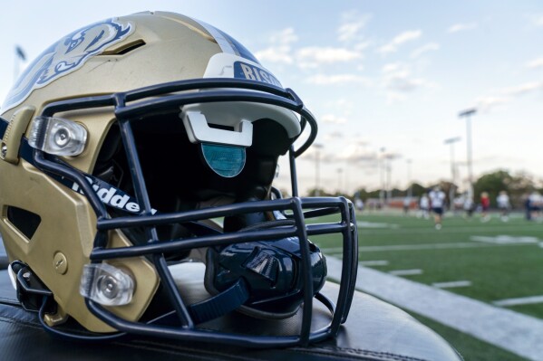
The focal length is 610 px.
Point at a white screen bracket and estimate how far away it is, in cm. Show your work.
Location: (217, 134)
Edges: (183, 123), (252, 138)
Apparent span = sqrt((252 - 183)^2 + (138 - 123)^2) = 71 px
Real span: about 5.6 cm
Depth = focal length * real span / apparent span = 610 * 5.6 / 71 = 48.1 cm
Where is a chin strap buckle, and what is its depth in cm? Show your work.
Location: (28, 287)
Edges: (14, 261), (39, 309)
Apparent span = sqrt((39 - 14)^2 + (309 - 261)^2) = 54 px
Real span: about 4.5 cm
Depth = focal length * real span / apparent span = 610 * 4.5 / 54 = 50.8 cm
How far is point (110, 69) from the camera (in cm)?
49.4
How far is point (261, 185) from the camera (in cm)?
64.4
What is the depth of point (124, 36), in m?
0.521
